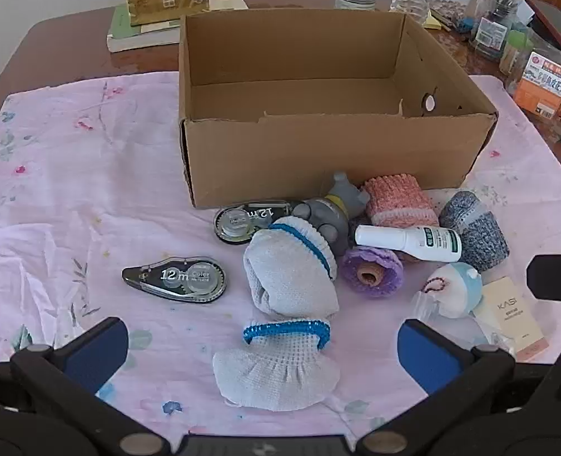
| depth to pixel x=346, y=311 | 0.331 metres. |
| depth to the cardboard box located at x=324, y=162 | 0.354 metres. |
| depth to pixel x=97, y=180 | 0.396 metres. |
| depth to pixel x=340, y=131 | 0.326 metres. |
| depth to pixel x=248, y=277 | 0.321 metres. |
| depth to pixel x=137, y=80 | 0.504 metres. |
